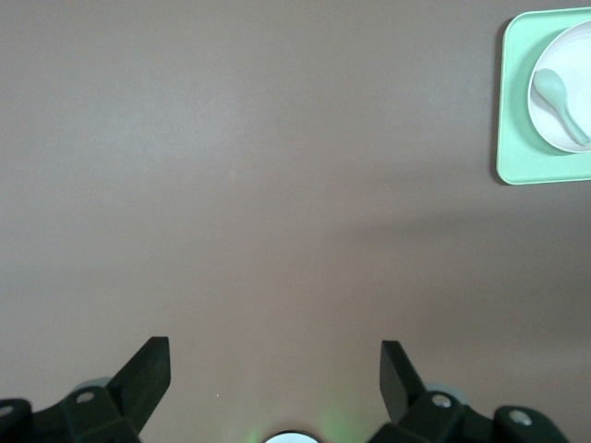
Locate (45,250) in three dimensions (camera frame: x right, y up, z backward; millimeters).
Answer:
(-451, -45, -634)

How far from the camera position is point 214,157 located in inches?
23.63

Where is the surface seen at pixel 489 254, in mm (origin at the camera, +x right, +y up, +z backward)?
(344, -52, -639)

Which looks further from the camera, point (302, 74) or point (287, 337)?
point (287, 337)

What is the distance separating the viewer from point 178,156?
600 millimetres

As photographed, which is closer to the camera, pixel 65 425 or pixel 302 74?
pixel 65 425

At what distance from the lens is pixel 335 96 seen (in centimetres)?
58.0

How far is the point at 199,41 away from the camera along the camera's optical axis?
561mm

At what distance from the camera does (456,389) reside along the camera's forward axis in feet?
2.287

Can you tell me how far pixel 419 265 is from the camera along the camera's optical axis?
643 millimetres

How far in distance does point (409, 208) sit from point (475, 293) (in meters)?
0.208

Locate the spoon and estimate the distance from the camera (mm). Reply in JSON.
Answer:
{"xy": [558, 97], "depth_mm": 570}

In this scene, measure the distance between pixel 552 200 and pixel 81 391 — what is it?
728 millimetres

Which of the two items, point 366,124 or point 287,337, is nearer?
point 366,124

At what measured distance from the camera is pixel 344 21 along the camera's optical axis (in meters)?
0.556

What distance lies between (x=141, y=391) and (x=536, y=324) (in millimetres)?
753

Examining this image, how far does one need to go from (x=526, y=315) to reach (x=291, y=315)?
17.36 inches

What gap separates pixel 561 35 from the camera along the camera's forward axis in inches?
21.68

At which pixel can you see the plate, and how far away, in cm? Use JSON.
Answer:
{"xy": [572, 54], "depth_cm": 56.2}
